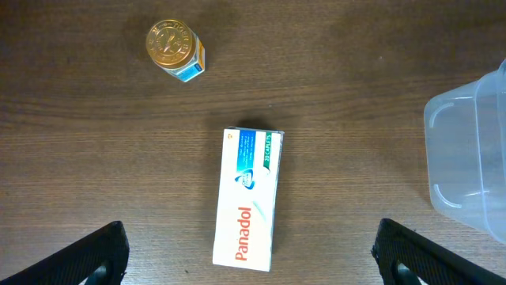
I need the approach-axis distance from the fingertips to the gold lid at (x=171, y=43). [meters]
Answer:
The gold lid at (x=171, y=43): 0.15 m.
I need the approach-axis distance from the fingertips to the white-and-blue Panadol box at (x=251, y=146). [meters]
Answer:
The white-and-blue Panadol box at (x=251, y=146): 0.13 m.
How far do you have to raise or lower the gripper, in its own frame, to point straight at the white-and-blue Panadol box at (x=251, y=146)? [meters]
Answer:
It's 0.03 m down.
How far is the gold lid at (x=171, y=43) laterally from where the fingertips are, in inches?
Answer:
Just about 3 in left.
